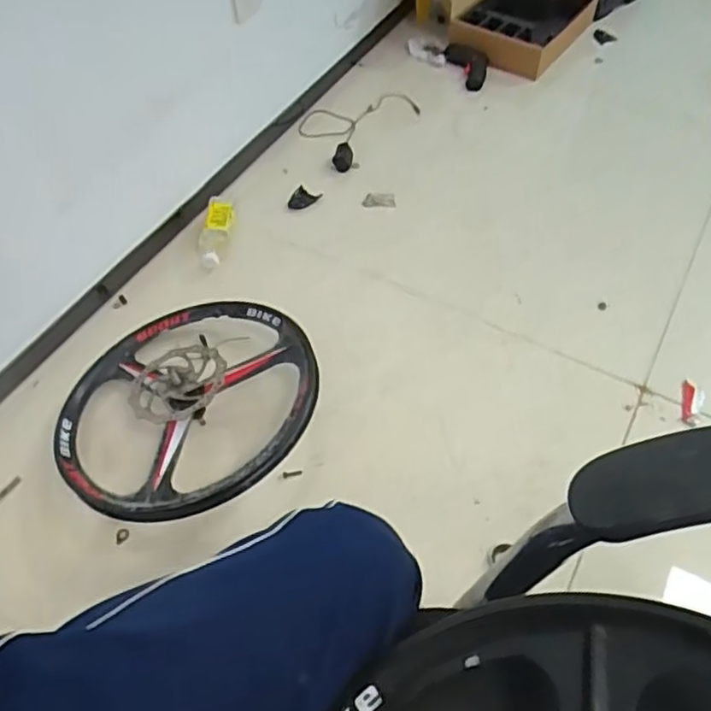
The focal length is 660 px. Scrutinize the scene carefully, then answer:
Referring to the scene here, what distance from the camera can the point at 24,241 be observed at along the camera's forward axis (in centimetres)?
94.7

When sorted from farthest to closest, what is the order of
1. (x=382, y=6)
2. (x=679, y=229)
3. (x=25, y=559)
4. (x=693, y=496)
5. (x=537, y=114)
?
(x=382, y=6), (x=537, y=114), (x=679, y=229), (x=25, y=559), (x=693, y=496)

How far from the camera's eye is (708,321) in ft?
4.11

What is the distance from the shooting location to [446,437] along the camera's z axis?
1076 millimetres

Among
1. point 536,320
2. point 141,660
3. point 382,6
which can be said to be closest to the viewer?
point 141,660

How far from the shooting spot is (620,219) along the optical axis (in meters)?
1.48

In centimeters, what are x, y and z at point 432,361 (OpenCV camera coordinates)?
(13.1, 1.1, 112.3)

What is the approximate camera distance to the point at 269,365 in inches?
41.26

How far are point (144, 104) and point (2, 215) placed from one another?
1.243ft

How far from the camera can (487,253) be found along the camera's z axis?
4.315 ft

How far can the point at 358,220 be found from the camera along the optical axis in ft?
4.53

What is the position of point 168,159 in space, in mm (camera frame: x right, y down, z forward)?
(-357, -375, 1266)

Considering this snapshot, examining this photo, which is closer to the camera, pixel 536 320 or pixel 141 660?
pixel 141 660

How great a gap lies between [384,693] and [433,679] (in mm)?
33

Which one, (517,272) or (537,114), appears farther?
(537,114)

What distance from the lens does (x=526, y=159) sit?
1.59 metres

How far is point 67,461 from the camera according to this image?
3.254ft

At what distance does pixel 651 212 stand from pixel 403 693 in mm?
1346

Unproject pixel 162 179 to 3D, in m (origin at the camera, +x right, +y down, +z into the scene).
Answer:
(-0.370, -0.339, 1.272)

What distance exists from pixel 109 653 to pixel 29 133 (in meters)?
0.63

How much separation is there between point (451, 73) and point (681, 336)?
87.8 centimetres

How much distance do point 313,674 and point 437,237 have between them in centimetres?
104.8

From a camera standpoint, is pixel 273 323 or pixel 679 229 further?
pixel 679 229
